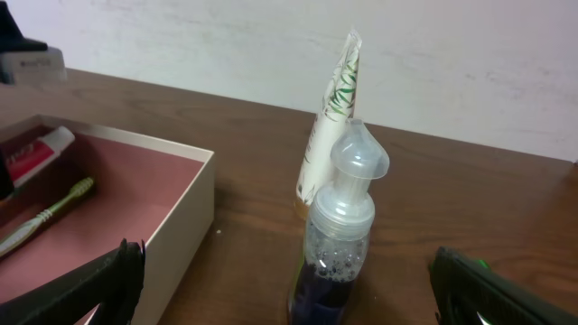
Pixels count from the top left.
Operator: can u tell if the red Colgate toothpaste tube at (37, 154) is left or right of gripper
Tell me briefly.
Robot: From what I can see, left.
Operator: How deep is the red Colgate toothpaste tube at (37, 154) relative to the fingertips, in the gripper's pointing direction? Tell me briefly.
Robot: About 15.2 cm along the axis.
Operator: from the fingertips, is the toothbrush under 40 cm away
Robot: Yes.
